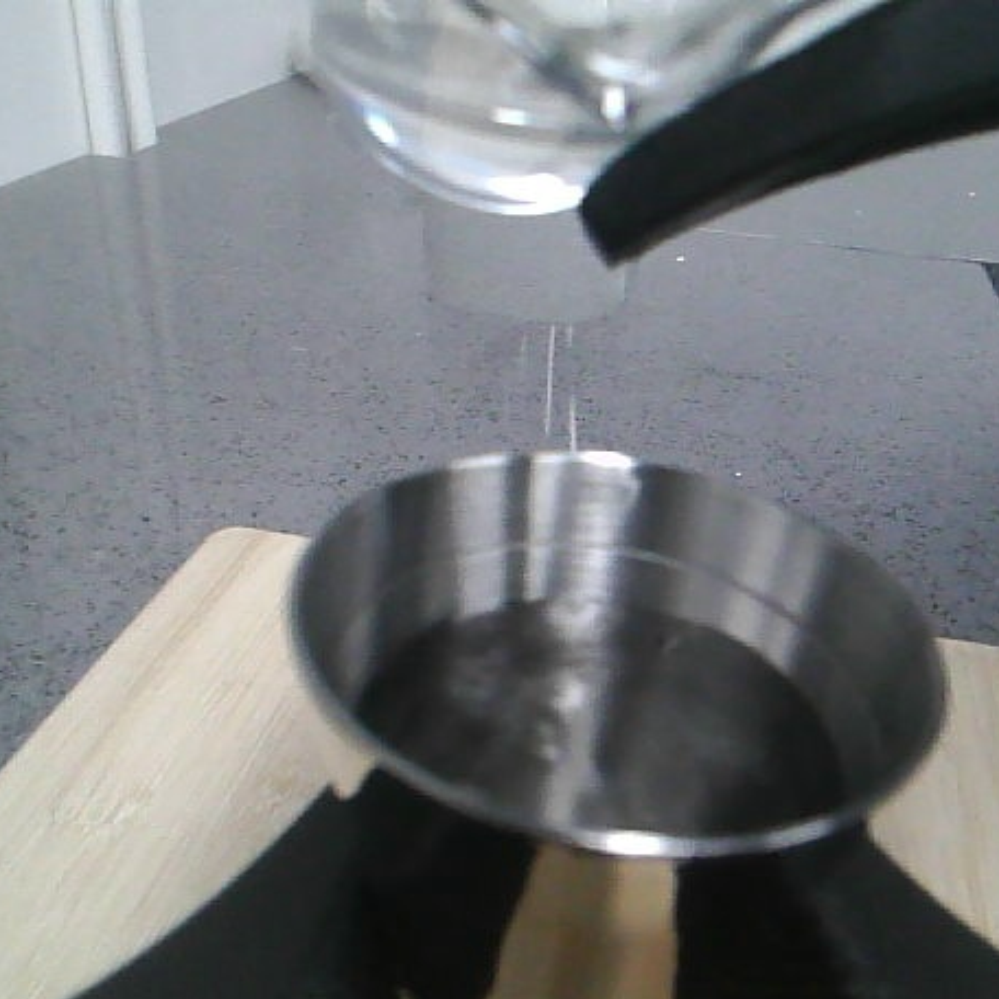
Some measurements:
Lining up the fingers on the black handle @ (910, 75) means moving them 2.3 centimetres right and 7.2 centimetres up.
In camera coordinates, the black handle @ (910, 75) has a depth of 7.3 centimetres.
